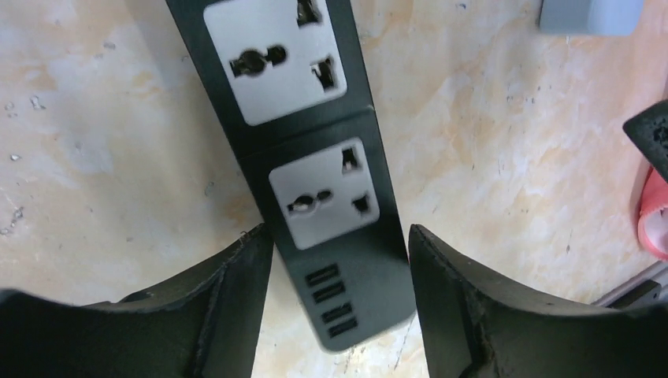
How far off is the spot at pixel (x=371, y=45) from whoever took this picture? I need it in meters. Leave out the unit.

0.146

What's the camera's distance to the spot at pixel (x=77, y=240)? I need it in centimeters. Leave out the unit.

12.2

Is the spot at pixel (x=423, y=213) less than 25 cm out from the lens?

Yes

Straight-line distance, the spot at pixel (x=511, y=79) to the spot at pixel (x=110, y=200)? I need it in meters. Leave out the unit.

0.201

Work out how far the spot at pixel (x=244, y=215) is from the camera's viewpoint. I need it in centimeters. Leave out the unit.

14.6

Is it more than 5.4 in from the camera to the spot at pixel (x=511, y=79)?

Yes

